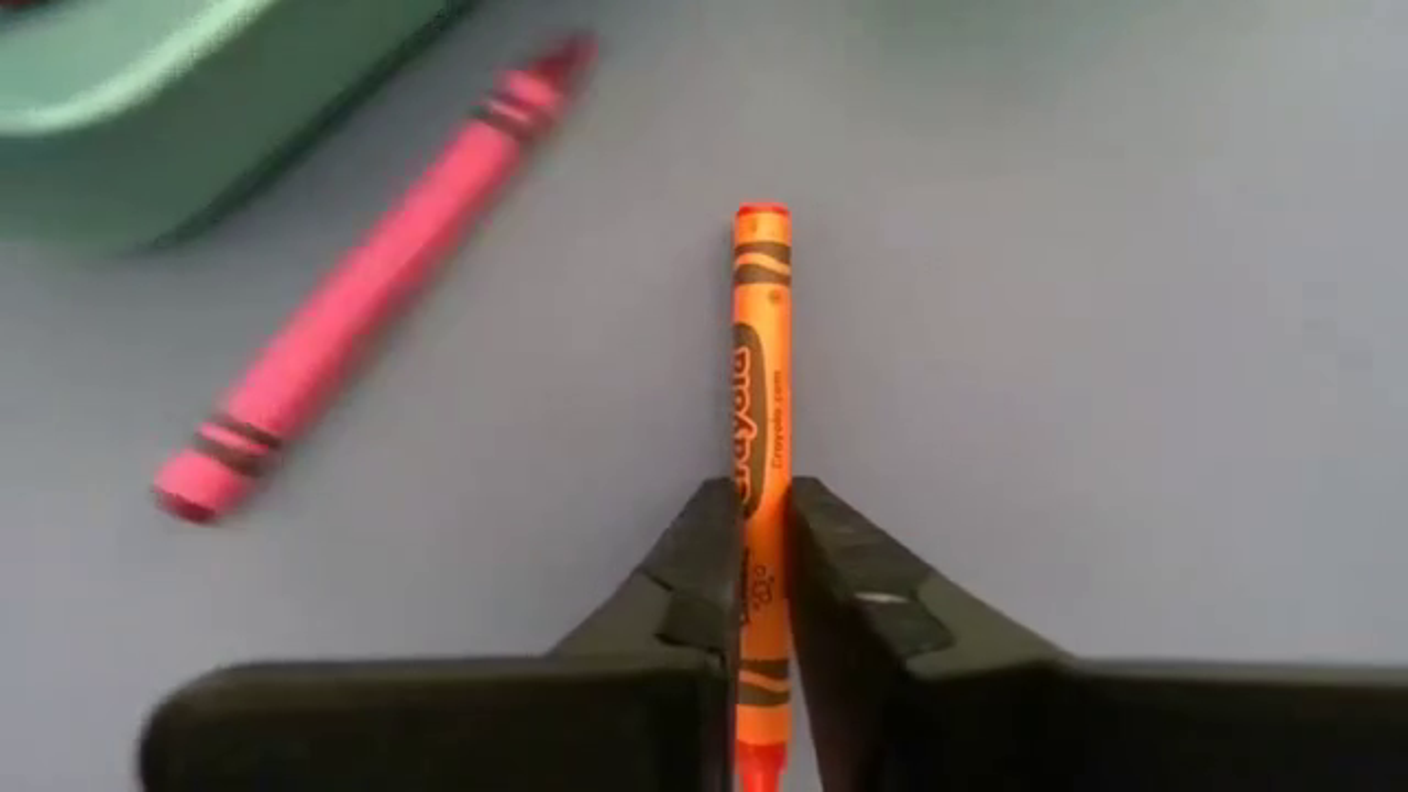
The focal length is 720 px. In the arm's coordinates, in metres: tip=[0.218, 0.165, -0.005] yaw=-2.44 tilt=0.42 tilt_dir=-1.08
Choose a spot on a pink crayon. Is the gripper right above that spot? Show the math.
Pink crayon: pixel (287, 388)
Spot straight below the gripper: (763, 512)
Offset right in the image: about -0.072 m
Offset up in the image: about 0.019 m
Image right, in the arm's axes = (cos(yaw), sin(yaw)) = (cos(-2.44), sin(-2.44)) = (-0.764, -0.645)
Image up, in the arm's axes = (-sin(yaw), cos(yaw)) = (0.645, -0.764)
Move = offset right * image right + offset up * image up = -0.072 * (-0.764, -0.645) + 0.019 * (0.645, -0.764) = (0.067, 0.032) m
New position = tip + move = (0.218, 0.165) + (0.067, 0.032) = (0.285, 0.197) m
Length of the move = sqrt(0.067^2 + 0.032^2) = 0.074 m
Lined up (within 0.02 m)? 0.074 >= 0.02, so no
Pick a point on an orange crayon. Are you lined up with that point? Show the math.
Orange crayon: pixel (764, 221)
Spot straight below the gripper: (763, 512)
Offset right in the image: about -0.002 m
Offset up in the image: about 0.045 m
Image right, in the arm's axes = (cos(yaw), sin(yaw)) = (cos(-2.44), sin(-2.44)) = (-0.764, -0.645)
Image up, in the arm's axes = (-sin(yaw), cos(yaw)) = (0.645, -0.764)
Move = offset right * image right + offset up * image up = -0.002 * (-0.764, -0.645) + 0.045 * (0.645, -0.764) = (0.031, -0.033) m
New position = tip + move = (0.218, 0.165) + (0.031, -0.033) = (0.249, 0.132) m
Length of the move = sqrt(0.031^2 + (-0.033)^2) = 0.045 m
Lined up (within 0.02 m)? 0.045 >= 0.02, so no
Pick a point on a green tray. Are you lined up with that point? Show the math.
Green tray: pixel (163, 91)
Spot straight below the gripper: (763, 512)
Offset right in the image: about -0.069 m
Offset up in the image: about 0.048 m
Image right, in the arm's axes = (cos(yaw), sin(yaw)) = (cos(-2.44), sin(-2.44)) = (-0.764, -0.645)
Image up, in the arm's axes = (-sin(yaw), cos(yaw)) = (0.645, -0.764)
Move = offset right * image right + offset up * image up = -0.069 * (-0.764, -0.645) + 0.048 * (0.645, -0.764) = (0.084, 0.008) m
New position = tip + move = (0.218, 0.165) + (0.084, 0.008) = (0.302, 0.173) m
Length of the move = sqrt(0.084^2 + 0.008^2) = 0.084 m
Lined up (within 0.02 m)? 0.084 >= 0.02, so no
